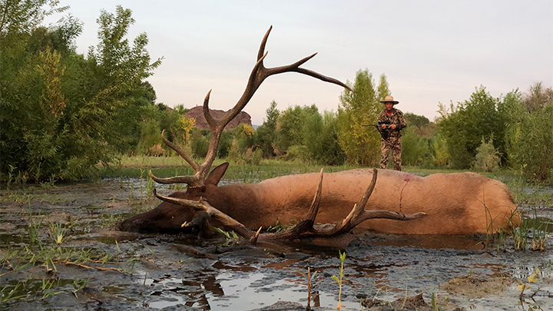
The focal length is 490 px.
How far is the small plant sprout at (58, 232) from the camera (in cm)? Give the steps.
Endpoints: (57, 222), (57, 244)
Actual span ≈ 21.4 cm
Span in the image = 244 − 222 = 22 px
Distance from the camera = focal length × actual span ÷ span in the image = 490 × 21.4 ÷ 22 = 476.6 cm
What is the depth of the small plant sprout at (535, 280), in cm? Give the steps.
Endpoints: (519, 297), (552, 266)
Actual span ≈ 30.8 cm
Span in the image = √((552 − 519)² + (297 − 266)²) = 45 px
Distance from the camera = focal length × actual span ÷ span in the image = 490 × 30.8 ÷ 45 = 335.4 cm
